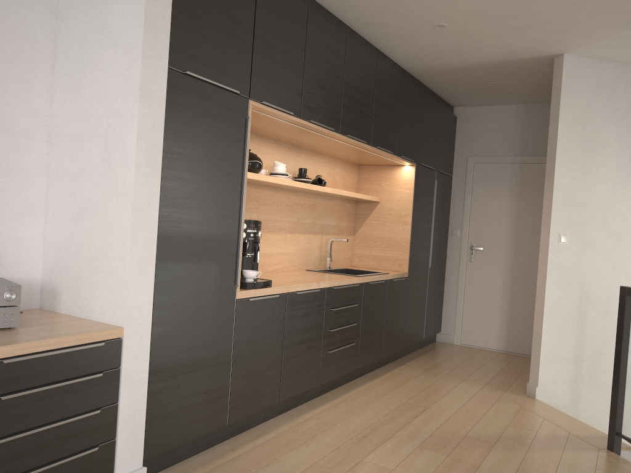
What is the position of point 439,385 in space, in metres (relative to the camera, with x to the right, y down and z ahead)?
(1.02, 1.22, 4.49)

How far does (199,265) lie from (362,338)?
2082 mm

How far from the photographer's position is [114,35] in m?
2.39

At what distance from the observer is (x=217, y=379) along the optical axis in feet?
9.49

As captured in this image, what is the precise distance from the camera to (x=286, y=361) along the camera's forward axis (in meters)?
3.46

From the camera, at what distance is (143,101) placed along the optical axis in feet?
7.65

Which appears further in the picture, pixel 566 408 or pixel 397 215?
pixel 397 215

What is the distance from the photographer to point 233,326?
117 inches

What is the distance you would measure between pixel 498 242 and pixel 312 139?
291 centimetres

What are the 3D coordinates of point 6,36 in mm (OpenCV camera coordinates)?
(-1361, -883, 2406)

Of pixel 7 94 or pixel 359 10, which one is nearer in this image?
pixel 7 94

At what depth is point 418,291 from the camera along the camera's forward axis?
553cm

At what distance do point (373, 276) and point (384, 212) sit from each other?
3.24ft

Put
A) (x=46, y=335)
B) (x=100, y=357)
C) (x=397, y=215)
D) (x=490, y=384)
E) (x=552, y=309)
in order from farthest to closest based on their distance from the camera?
(x=397, y=215), (x=490, y=384), (x=552, y=309), (x=100, y=357), (x=46, y=335)

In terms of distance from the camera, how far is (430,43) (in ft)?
13.8

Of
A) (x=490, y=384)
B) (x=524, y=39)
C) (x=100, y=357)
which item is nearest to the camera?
(x=100, y=357)

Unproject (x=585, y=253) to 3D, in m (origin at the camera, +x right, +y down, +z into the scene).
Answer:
(2.15, 0.13, 4.34)

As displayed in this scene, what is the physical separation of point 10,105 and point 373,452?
2529mm

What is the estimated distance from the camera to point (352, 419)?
3551 millimetres

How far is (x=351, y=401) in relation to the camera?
390 cm

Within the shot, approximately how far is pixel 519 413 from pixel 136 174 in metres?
3.12

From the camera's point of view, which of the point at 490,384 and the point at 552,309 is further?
the point at 490,384

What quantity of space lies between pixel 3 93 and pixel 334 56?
2088 millimetres
